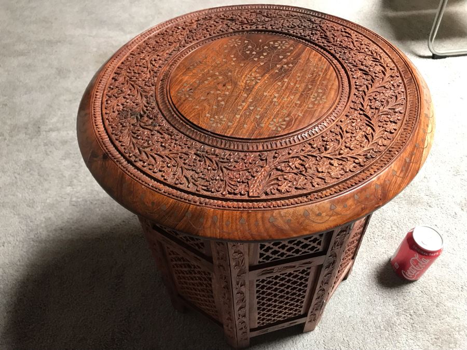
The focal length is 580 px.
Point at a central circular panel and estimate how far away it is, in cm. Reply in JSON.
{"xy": [254, 86], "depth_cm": 82.9}
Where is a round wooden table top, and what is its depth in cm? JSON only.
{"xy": [254, 124], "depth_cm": 77.1}
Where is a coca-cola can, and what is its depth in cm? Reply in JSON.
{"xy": [416, 252], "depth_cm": 99.4}
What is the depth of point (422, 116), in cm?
77.3
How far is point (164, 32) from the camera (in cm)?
94.6
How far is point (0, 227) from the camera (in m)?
1.18
